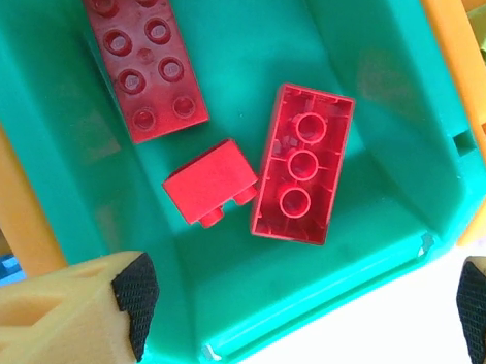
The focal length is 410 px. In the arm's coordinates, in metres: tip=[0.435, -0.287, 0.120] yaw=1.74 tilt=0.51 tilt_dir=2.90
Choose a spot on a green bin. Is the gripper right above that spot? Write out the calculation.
Green bin: pixel (413, 81)
Where the gripper would land: (264, 210)
Gap right in the image ≈ 0.041 m
Gap up in the image ≈ 0.049 m
Image right, in the arm's axes = (cos(yaw), sin(yaw)) = (cos(1.74), sin(1.74)) = (-0.168, 0.986)
Image up, in the arm's axes = (-sin(yaw), cos(yaw)) = (-0.986, -0.168)
Move = gap right × image right + gap up × image up = 0.041 × (-0.168, 0.986) + 0.049 × (-0.986, -0.168) = (-0.055, 0.032) m
Target = tip + move = (0.435, -0.287) + (-0.055, 0.032) = (0.380, -0.255) m
Distance to move = √((-0.055)² + 0.032²) = 0.064 m
Lined up (within 0.02 m)? 0.064 ≥ 0.02, so no
